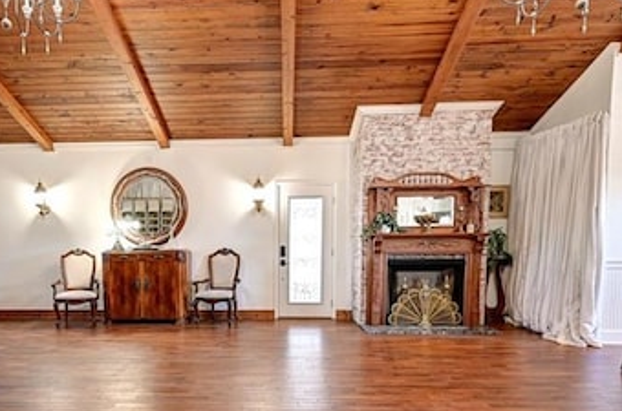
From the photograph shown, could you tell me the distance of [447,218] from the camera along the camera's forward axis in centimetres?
712

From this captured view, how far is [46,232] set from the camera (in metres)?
7.30

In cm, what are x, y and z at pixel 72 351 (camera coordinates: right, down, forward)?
(-260, 158, 494)

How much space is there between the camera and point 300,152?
302 inches

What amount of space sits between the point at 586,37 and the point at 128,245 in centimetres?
624

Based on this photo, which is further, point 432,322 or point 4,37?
point 432,322

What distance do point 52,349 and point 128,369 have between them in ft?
4.61

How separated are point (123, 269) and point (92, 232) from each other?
1.07 m

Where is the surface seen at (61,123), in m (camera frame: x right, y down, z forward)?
(-3.56, -1.16, 6.88)

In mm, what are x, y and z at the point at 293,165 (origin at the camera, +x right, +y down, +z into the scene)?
(-307, -559, 7631)

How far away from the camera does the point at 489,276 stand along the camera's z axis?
7.55 m

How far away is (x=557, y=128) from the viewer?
6.80 metres

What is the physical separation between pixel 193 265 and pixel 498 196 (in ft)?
15.1

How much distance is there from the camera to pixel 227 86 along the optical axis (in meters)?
6.34

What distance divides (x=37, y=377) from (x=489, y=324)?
5.93m

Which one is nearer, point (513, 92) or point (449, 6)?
point (449, 6)

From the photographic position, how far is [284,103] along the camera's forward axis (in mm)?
6496

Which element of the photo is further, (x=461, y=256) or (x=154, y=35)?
(x=461, y=256)

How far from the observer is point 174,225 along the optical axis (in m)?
7.40

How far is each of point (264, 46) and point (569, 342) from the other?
15.7 ft

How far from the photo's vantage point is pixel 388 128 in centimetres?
710
